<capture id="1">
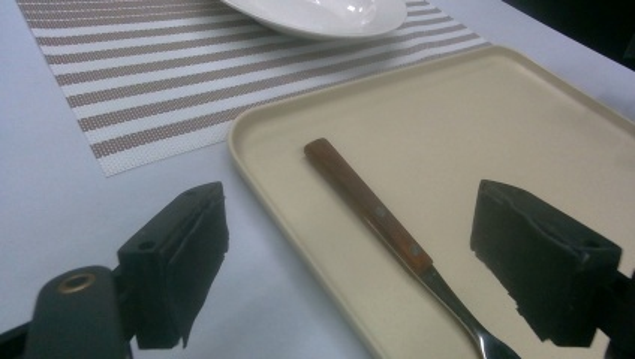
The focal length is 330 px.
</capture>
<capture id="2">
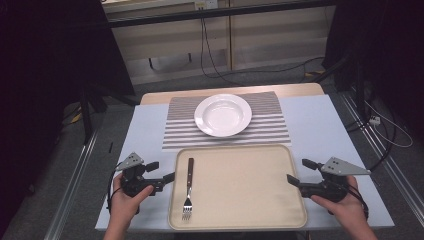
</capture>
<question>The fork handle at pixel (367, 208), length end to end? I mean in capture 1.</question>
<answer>3.9 inches</answer>
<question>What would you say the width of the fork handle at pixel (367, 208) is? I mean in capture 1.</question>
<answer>0.6 inches</answer>
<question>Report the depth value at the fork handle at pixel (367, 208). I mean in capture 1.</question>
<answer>7.3 inches</answer>
